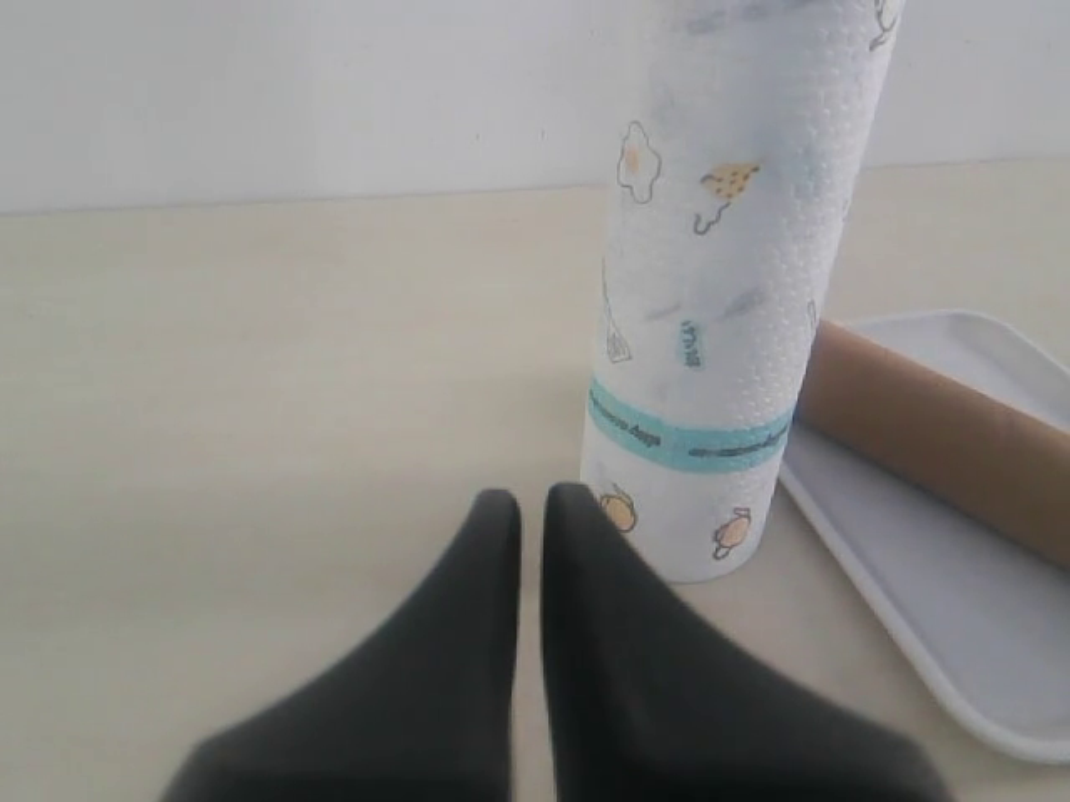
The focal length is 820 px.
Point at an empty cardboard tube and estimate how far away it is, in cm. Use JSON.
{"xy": [938, 436], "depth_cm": 35.9}
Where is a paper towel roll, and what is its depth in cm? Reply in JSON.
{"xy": [736, 303], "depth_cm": 26.8}
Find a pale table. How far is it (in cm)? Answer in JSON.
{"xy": [251, 383], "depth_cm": 45.0}
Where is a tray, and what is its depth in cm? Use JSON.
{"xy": [938, 619], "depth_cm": 32.4}
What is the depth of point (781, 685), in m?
0.068
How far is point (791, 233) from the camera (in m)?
0.257
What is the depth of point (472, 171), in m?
0.664
